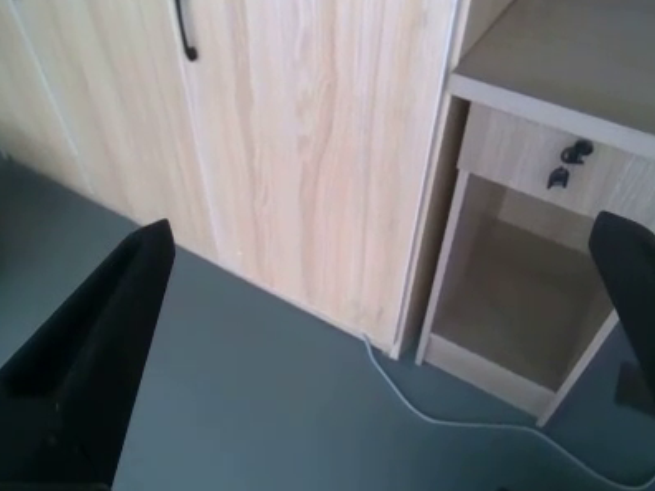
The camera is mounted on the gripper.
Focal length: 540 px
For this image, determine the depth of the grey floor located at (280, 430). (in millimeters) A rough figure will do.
1059
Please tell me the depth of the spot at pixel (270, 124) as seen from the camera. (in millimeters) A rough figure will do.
873
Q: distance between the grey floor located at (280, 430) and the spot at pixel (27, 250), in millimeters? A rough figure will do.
770
